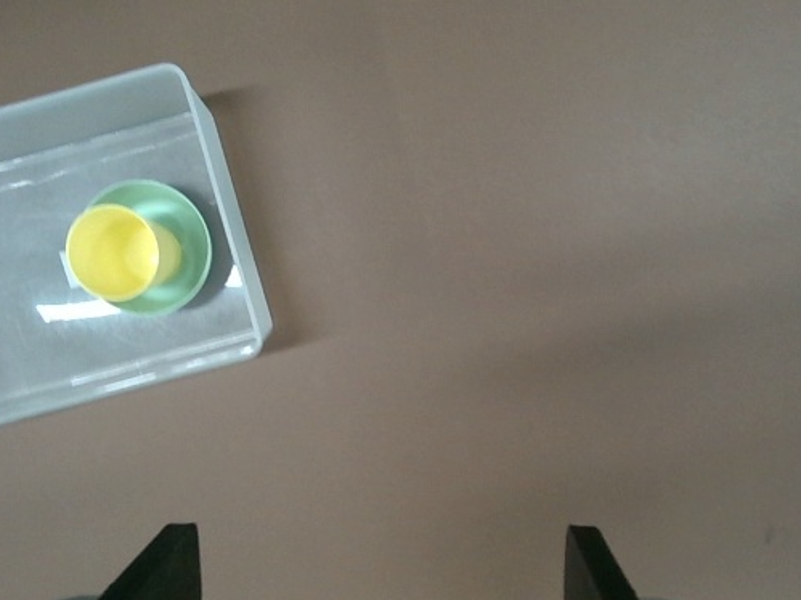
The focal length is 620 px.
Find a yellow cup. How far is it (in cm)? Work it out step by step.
Position in the image: (119, 252)
Edges: (71, 229), (164, 280)
Size in pixels = sqrt((164 - 71)^2 + (280 - 229)^2) = 106 px
Actual size ≈ 8.5 cm
Depth = focal length * actual size / size in pixels = 620 * 8.5 / 106 = 49.7 cm
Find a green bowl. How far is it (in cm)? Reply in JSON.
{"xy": [154, 201], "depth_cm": 55.5}
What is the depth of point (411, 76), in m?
0.588
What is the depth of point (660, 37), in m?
0.592
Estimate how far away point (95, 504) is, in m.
0.615
